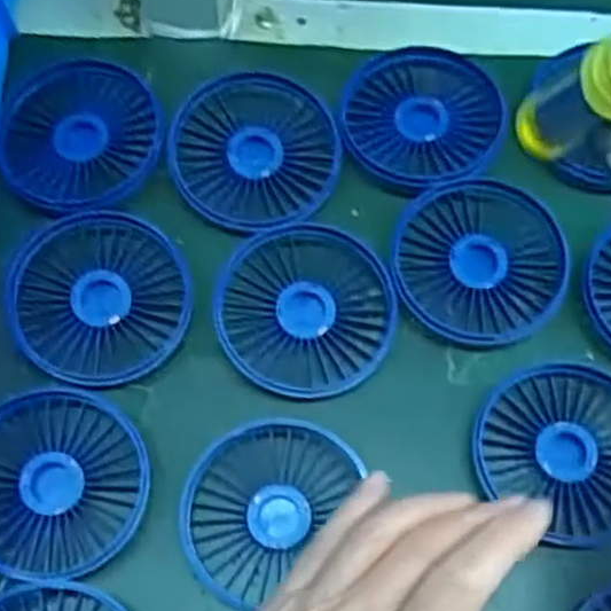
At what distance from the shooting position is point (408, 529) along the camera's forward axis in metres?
0.282

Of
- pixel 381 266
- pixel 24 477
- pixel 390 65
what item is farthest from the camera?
pixel 390 65

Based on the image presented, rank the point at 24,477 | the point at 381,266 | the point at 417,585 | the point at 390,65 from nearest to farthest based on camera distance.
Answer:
the point at 417,585
the point at 24,477
the point at 381,266
the point at 390,65

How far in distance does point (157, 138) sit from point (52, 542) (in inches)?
8.31

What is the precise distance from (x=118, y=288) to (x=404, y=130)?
0.173 metres

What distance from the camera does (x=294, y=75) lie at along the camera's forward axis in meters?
0.459

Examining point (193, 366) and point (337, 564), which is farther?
point (193, 366)

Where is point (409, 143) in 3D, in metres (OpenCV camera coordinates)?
(0.055, -0.083, 0.443)

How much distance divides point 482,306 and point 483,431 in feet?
0.214

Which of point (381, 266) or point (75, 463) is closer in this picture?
point (75, 463)

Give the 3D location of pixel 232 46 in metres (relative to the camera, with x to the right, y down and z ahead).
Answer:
(-0.041, -0.142, 0.481)

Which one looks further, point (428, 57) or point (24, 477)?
point (428, 57)

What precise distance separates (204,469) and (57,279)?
0.397 feet

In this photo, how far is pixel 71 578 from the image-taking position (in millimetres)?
338

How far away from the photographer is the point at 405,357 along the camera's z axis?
0.398m

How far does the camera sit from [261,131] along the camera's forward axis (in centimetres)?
44.1

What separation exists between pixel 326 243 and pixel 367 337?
0.052 metres

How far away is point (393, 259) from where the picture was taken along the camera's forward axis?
40.5 cm

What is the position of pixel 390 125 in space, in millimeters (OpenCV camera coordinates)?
(45, -93, 446)

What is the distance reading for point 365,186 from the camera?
443 mm

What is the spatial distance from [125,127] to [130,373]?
13.7 cm

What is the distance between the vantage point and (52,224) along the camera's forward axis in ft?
1.350

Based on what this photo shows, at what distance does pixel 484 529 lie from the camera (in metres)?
0.279
